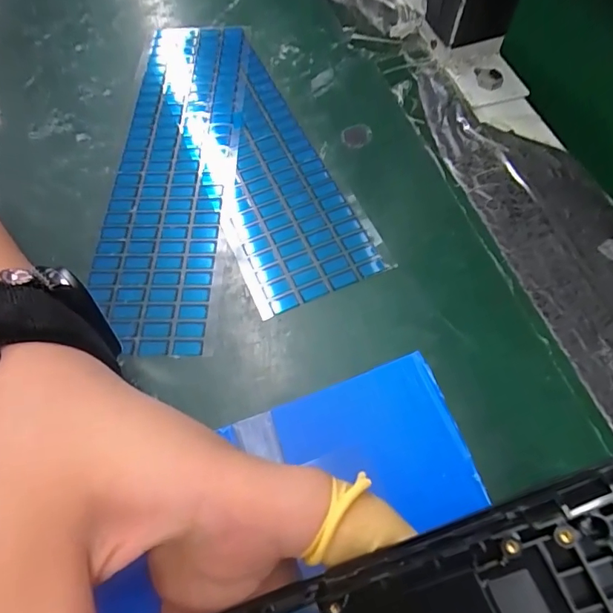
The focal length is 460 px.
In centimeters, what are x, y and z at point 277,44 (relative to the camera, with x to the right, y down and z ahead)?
(-2.0, -18.4, 32.6)

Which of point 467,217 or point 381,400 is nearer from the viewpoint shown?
point 381,400

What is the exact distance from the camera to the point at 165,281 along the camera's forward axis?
0.24 meters

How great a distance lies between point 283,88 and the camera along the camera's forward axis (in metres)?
0.30

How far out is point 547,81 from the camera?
0.46m

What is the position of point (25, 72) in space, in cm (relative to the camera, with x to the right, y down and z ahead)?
(-19.6, -16.4, 32.5)

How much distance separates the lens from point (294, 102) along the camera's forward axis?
29.6 centimetres

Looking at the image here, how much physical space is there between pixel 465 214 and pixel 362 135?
82 mm

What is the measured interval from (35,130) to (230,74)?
0.13 metres

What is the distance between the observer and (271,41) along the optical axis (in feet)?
1.07

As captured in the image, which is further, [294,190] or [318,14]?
[318,14]

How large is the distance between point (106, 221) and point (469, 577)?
23.6cm

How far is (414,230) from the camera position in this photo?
0.810 ft

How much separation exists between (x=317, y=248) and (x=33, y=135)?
19.7cm

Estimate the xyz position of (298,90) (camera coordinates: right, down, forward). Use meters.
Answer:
(-0.005, -0.140, 0.302)

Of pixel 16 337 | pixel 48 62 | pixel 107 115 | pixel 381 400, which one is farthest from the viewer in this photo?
pixel 48 62

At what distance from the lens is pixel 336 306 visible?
0.749 feet

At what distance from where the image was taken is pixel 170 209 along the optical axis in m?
0.26

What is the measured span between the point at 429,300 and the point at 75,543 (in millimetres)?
178

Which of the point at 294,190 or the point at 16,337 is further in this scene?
the point at 294,190

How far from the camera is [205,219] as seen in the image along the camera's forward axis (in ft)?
0.83

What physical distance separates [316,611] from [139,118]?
0.950ft

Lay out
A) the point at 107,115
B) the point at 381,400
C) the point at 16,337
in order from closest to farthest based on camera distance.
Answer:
the point at 16,337 → the point at 381,400 → the point at 107,115
